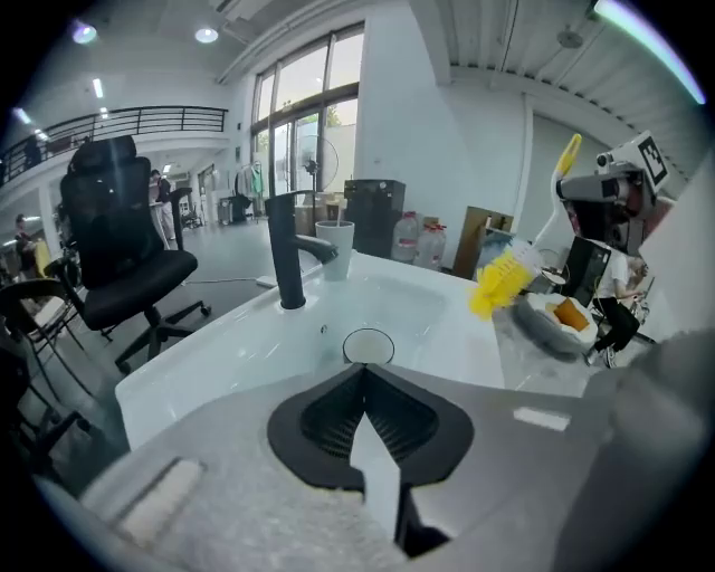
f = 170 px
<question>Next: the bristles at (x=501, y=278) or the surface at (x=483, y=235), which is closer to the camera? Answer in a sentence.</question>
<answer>The nearer to the camera, of the bristles at (x=501, y=278) and the surface at (x=483, y=235), is the bristles at (x=501, y=278).</answer>
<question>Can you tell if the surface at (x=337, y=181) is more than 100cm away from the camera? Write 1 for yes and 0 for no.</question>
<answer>1</answer>
